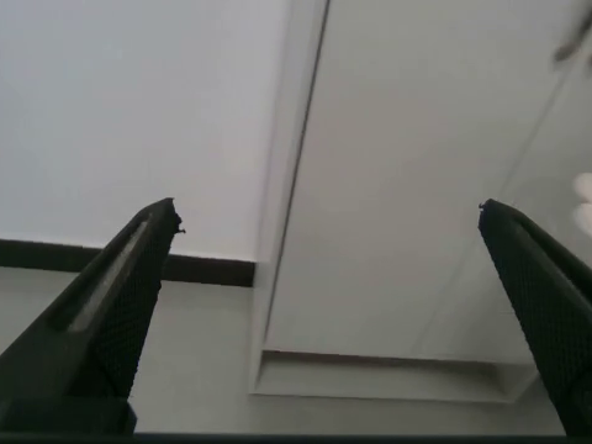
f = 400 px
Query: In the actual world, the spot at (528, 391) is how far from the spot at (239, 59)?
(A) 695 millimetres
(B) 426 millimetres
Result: (A)
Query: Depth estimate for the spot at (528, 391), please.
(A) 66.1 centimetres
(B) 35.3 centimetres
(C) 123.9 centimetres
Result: (A)
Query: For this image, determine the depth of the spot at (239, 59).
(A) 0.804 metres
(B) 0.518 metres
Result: (B)
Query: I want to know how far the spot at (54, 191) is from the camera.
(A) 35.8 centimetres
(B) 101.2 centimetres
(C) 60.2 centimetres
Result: (C)
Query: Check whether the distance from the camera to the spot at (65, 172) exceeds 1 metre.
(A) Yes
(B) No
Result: (B)
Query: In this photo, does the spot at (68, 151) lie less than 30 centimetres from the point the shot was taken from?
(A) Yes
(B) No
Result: (B)
